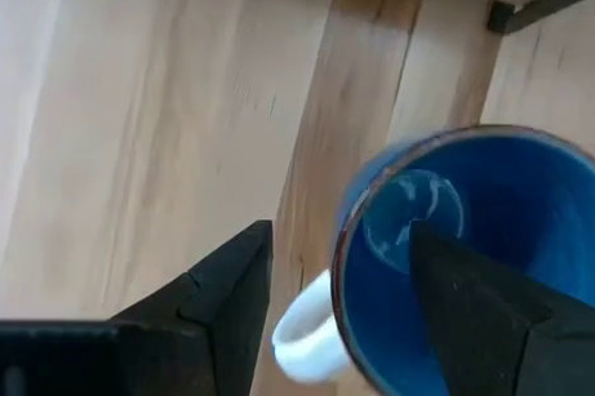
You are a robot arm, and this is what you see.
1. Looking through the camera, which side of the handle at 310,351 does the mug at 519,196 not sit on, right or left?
left
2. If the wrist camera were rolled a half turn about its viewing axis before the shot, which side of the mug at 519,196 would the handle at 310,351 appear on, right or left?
right
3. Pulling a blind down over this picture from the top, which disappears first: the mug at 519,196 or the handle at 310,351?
the mug
